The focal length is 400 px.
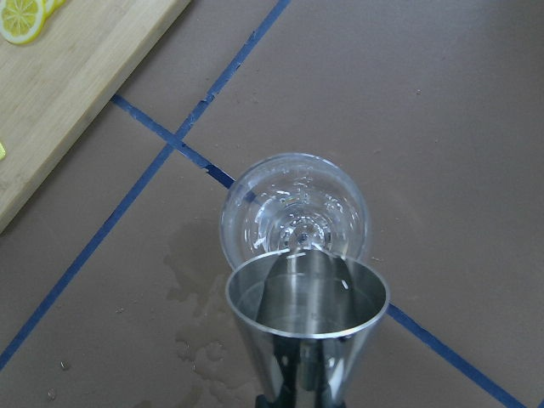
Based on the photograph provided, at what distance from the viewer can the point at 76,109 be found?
1.279 ft

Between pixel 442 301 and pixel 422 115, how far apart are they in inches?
6.58

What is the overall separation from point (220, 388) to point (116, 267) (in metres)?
0.149

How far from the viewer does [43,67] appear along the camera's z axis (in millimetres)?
401

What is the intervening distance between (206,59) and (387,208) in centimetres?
23.0

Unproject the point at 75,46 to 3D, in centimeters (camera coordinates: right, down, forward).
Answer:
(-20.0, -16.2, 40.0)

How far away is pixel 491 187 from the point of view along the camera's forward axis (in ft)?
1.135

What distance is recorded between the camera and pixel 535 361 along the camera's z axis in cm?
32.3

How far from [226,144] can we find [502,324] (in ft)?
0.952

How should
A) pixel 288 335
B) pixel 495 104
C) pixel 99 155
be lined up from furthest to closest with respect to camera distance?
pixel 99 155 > pixel 495 104 > pixel 288 335

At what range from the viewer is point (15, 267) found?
0.393 m

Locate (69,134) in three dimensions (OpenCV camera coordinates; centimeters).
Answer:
(-20.1, -7.1, 39.0)

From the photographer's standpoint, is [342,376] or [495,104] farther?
[495,104]

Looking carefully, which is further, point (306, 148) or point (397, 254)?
point (306, 148)

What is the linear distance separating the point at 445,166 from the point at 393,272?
10.6 cm

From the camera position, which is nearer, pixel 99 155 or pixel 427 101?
pixel 427 101

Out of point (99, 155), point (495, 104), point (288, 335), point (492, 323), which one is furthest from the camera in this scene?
point (99, 155)

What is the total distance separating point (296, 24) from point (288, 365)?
0.334 meters

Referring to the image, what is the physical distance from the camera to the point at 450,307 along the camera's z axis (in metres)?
0.337

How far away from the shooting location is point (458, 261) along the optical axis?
34.1 cm

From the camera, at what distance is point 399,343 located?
1.109 feet

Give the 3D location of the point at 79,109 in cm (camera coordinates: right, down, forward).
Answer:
(-19.0, -9.6, 39.0)

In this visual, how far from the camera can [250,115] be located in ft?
1.259
